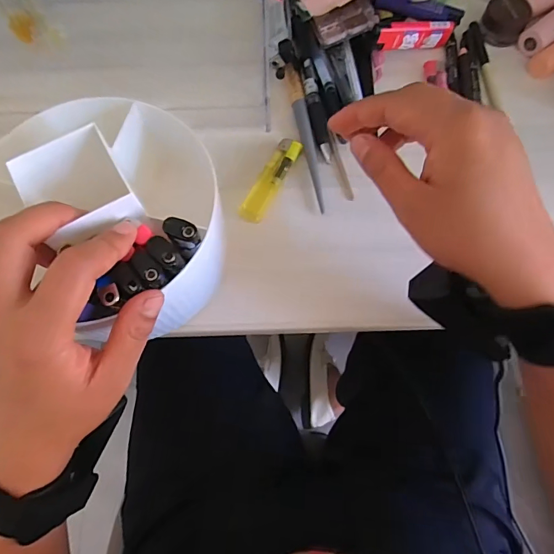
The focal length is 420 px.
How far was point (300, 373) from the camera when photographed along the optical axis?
1005 millimetres

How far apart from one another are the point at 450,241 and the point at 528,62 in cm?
28.0

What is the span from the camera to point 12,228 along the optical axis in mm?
192

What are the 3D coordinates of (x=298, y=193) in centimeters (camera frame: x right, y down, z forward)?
(1.8, -6.7, 33.9)

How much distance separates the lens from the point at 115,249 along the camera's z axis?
207 mm

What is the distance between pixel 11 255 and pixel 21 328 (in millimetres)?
34

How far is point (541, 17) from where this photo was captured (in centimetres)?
36.9

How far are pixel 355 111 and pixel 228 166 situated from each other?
141 mm

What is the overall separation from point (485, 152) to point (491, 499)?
410 mm

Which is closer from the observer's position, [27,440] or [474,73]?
[27,440]

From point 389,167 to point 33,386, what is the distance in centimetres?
20.2

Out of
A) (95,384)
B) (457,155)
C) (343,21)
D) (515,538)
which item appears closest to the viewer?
(457,155)

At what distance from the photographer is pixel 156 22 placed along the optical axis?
1.330 ft

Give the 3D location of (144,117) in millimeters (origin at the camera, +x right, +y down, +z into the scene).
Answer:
(-90, -108, 285)

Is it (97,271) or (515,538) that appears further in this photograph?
(515,538)

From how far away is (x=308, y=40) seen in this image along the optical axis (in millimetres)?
362

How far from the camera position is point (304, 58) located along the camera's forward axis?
0.36 m

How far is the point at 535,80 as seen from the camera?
14.15 inches

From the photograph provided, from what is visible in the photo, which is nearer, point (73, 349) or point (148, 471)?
point (73, 349)

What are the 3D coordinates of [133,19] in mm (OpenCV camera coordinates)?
(-135, -243, 395)

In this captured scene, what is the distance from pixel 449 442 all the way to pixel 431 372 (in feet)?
0.26

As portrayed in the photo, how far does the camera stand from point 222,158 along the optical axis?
13.20 inches

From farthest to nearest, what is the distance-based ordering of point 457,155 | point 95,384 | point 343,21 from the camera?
point 343,21 → point 95,384 → point 457,155
